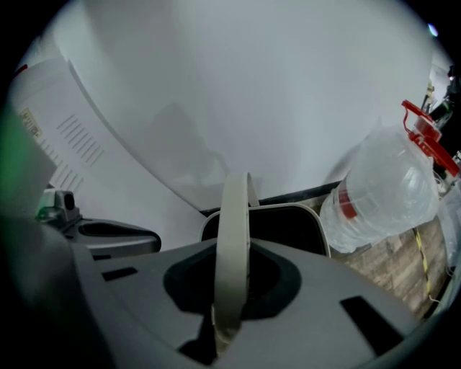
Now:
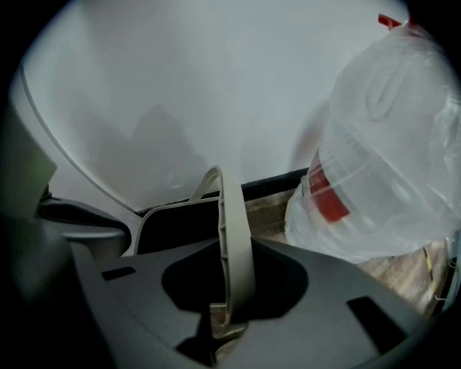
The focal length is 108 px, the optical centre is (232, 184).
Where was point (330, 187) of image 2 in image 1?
[350, 202]
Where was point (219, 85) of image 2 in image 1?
[304, 142]
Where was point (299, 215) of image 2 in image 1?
[330, 215]
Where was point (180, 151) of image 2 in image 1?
[266, 174]
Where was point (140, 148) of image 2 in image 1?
[239, 171]
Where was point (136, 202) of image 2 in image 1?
[206, 205]
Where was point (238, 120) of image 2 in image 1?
[306, 159]
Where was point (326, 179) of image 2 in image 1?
[348, 198]
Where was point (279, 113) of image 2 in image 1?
[328, 155]
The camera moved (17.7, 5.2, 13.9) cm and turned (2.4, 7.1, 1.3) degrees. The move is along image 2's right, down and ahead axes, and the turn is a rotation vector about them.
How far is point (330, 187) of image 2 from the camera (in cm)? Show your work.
In image 1: (350, 202)
Lens distortion: too large to triangulate
Depth by eye ~ 11.8 cm
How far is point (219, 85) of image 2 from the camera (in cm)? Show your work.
In image 1: (304, 142)
Lens distortion: too large to triangulate
Depth by eye ~ 13.5 cm
